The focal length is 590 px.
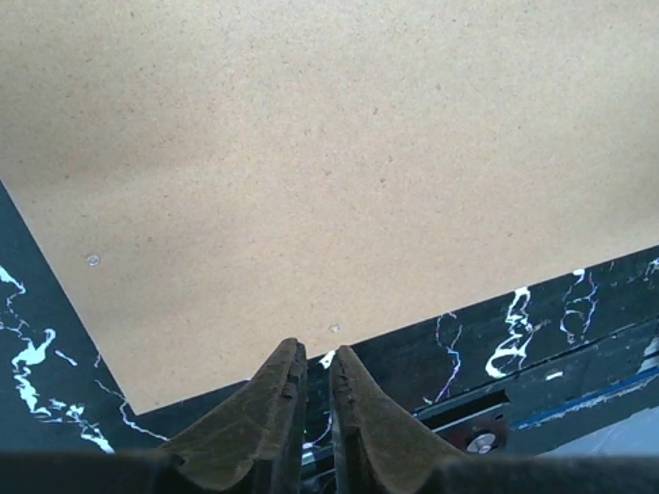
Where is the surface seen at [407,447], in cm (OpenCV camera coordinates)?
(1.1, 2.8, 7.9)

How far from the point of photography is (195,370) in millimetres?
250

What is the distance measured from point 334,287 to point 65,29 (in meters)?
0.139

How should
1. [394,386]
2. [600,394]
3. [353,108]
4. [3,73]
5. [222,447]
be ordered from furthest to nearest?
[600,394] > [394,386] > [353,108] > [3,73] > [222,447]

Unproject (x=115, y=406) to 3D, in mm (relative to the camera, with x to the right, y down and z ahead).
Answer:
(-95, 71, 254)

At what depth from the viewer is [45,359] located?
22.3cm

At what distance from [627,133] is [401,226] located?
105 millimetres

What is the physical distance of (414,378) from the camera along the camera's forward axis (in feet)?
1.042

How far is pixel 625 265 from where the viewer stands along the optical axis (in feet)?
1.038

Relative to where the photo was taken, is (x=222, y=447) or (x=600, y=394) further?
(x=600, y=394)

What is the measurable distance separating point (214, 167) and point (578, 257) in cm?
19.3

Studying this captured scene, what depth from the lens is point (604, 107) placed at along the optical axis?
23.5 cm

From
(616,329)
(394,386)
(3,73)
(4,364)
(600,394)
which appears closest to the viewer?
(3,73)

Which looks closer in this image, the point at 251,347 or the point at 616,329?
the point at 251,347

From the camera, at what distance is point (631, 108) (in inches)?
9.46

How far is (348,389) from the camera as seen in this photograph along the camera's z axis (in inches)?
4.20

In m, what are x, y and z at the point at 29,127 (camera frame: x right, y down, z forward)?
(-0.085, -0.034, 0.167)

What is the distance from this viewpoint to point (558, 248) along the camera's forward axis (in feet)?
0.928

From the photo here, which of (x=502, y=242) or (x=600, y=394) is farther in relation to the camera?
(x=600, y=394)

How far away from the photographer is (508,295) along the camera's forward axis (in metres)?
0.296

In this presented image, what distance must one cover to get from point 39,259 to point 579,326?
0.289 meters

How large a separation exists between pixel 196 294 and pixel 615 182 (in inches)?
7.50

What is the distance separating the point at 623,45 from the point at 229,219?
0.157 metres
